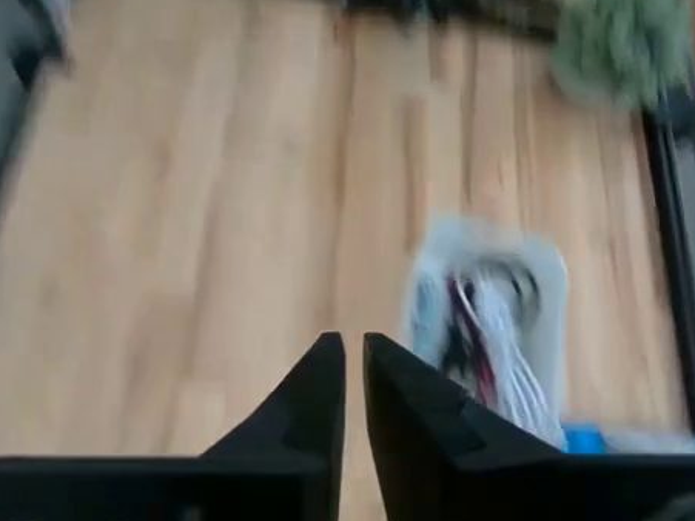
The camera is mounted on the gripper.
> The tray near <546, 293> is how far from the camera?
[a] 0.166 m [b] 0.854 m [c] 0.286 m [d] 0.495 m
d
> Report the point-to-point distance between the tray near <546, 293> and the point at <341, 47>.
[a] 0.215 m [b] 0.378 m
b
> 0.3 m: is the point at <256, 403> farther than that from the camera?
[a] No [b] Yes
b
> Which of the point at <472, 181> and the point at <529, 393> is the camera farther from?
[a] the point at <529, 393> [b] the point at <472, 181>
b
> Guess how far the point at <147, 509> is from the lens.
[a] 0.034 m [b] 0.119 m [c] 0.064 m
a
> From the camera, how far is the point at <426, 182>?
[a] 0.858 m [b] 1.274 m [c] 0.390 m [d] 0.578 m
d
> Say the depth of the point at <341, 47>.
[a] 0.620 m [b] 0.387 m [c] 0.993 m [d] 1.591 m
a
